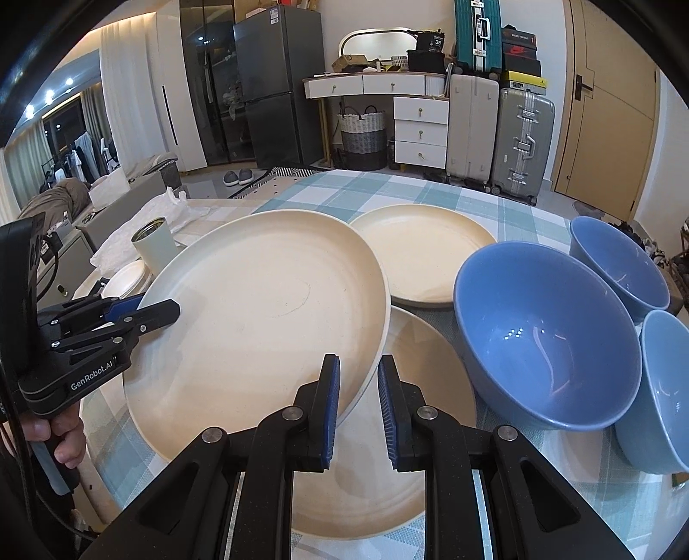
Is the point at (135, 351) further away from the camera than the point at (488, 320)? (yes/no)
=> no
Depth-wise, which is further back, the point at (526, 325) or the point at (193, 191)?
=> the point at (193, 191)
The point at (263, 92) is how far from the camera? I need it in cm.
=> about 160.3 cm
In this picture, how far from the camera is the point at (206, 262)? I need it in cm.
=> about 20.9 cm
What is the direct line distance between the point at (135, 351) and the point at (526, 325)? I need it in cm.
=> about 35.6 cm
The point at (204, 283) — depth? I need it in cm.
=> about 19.9 cm
